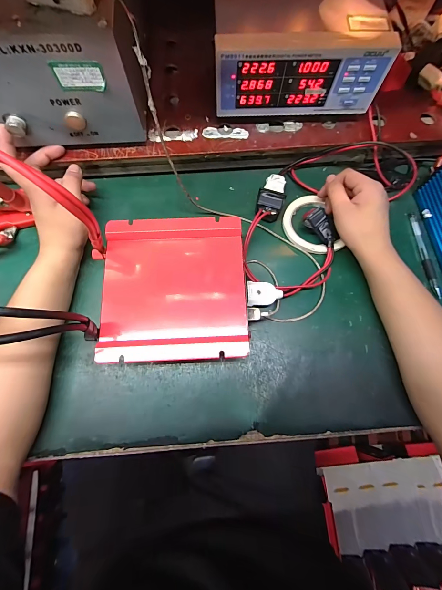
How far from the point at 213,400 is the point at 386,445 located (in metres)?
0.870

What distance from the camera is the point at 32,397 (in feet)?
1.069

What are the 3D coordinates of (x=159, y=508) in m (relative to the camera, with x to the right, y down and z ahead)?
(-0.100, 0.350, 0.480)

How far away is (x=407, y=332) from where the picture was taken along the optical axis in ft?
1.085

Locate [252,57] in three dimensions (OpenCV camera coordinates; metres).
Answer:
(0.036, -0.273, 0.309)

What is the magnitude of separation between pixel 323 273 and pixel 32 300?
374 mm

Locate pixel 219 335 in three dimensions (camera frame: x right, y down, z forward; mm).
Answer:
(-1, 46, 322)

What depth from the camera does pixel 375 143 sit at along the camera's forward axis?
385 millimetres

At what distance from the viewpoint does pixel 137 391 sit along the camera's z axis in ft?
1.185

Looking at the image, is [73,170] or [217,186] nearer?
[73,170]

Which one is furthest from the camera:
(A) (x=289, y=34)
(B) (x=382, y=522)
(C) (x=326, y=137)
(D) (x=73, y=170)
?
(B) (x=382, y=522)

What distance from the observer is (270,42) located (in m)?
0.301

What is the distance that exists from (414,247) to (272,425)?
33.0cm

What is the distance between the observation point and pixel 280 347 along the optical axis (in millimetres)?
375

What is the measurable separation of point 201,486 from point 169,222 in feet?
1.554

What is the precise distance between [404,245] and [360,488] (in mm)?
685

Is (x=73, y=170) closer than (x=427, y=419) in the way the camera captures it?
No

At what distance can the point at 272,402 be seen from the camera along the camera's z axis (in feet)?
1.170

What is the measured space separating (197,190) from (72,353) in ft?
0.974

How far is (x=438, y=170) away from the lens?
38.2 centimetres

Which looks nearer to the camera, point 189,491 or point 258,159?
point 258,159

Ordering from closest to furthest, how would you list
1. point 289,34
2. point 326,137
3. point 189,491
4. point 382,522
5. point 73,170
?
1. point 289,34
2. point 73,170
3. point 326,137
4. point 189,491
5. point 382,522

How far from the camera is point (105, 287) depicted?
33.3 centimetres
